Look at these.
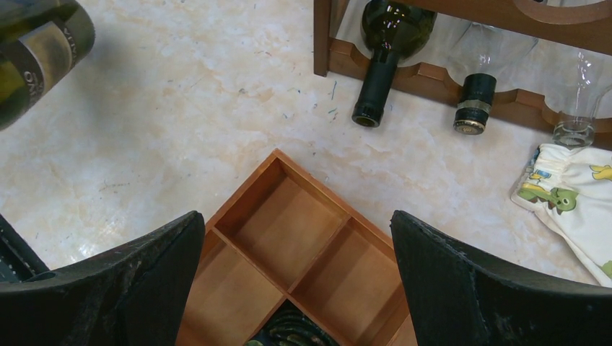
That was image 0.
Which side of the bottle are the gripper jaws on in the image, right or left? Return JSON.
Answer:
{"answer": "right"}
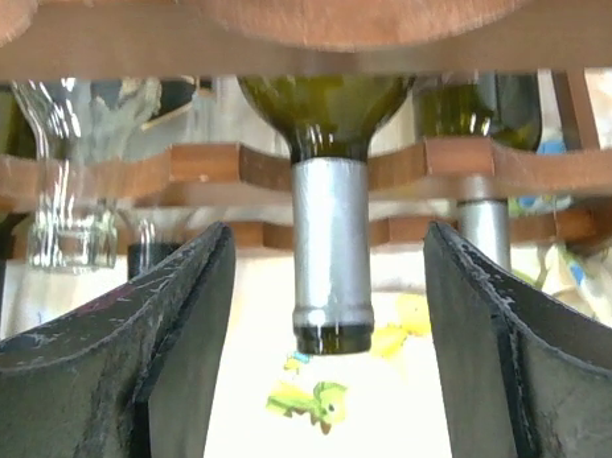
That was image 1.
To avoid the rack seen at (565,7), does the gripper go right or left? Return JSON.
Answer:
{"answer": "left"}
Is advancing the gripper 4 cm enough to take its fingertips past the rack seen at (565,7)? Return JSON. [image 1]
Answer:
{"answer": true}
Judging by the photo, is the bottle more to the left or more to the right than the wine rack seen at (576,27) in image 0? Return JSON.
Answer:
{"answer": "left"}
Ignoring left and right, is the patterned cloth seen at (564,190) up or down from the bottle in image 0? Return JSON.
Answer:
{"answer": "down"}
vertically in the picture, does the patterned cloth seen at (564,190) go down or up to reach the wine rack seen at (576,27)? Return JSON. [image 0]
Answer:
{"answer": "up"}
